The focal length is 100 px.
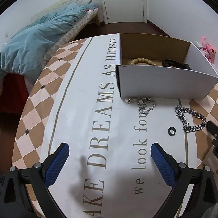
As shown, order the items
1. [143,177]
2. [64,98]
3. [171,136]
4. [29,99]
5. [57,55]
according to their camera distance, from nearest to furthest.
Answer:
[143,177]
[171,136]
[64,98]
[29,99]
[57,55]

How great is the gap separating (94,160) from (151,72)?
14.2 centimetres

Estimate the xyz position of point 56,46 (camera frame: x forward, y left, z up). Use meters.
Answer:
(0.400, 0.264, 0.315)

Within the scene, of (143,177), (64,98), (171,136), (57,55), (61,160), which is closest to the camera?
(61,160)

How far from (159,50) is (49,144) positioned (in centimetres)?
30.2

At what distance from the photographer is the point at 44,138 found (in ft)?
0.521

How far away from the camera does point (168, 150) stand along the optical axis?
4.87 inches

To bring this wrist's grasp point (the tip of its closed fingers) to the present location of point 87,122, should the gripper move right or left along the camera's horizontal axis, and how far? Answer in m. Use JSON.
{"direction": "left", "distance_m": 0.034}

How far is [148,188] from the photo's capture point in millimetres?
102

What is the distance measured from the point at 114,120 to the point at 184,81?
127 millimetres

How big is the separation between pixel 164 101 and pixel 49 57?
1.563ft

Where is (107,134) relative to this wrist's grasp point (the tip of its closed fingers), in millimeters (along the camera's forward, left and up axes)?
(21, 2, 3)

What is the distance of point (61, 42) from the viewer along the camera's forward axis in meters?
0.430

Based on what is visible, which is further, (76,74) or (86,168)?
(76,74)

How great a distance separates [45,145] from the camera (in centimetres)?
15.2

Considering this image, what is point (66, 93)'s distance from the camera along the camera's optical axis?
201mm

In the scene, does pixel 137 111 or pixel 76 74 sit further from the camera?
pixel 76 74

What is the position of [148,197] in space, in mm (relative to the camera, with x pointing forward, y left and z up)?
(94, -56, -122)

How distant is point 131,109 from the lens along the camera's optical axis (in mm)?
164

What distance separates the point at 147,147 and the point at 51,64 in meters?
0.349

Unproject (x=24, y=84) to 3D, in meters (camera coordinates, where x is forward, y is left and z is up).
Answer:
(0.312, 0.353, 0.109)

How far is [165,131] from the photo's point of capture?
13.8 cm

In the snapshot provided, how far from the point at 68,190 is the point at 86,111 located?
0.453 ft

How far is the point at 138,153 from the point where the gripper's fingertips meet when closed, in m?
0.046

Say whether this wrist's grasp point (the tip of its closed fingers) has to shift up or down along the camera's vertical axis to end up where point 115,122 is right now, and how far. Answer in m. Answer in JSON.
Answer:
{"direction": "up", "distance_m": 0.020}

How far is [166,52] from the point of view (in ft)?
0.620
